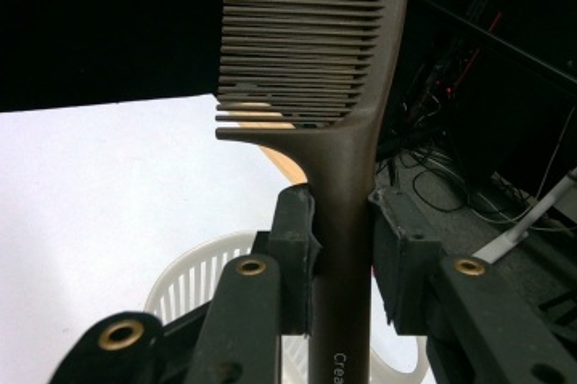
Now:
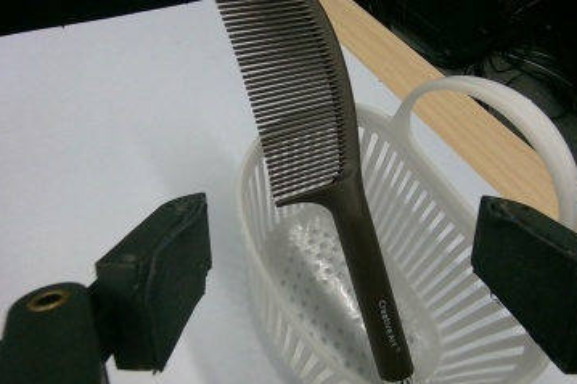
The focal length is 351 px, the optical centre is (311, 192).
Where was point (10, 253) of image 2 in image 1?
out of view
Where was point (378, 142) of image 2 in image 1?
hidden
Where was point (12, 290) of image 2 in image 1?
out of view
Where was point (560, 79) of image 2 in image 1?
[456, 177]
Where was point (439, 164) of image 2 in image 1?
hidden
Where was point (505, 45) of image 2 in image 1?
[412, 145]
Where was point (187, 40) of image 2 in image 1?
[112, 140]
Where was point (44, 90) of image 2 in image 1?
out of view
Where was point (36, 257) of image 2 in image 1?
out of view
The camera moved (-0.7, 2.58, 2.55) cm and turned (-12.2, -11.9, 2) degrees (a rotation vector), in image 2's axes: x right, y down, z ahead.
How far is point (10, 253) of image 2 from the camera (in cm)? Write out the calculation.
Match in image 1: out of view, so can't triangulate
Depth ≈ 21.2 cm
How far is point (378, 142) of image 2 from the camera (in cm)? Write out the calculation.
Match in image 1: hidden, so can't triangulate
Depth ≈ 18.5 cm
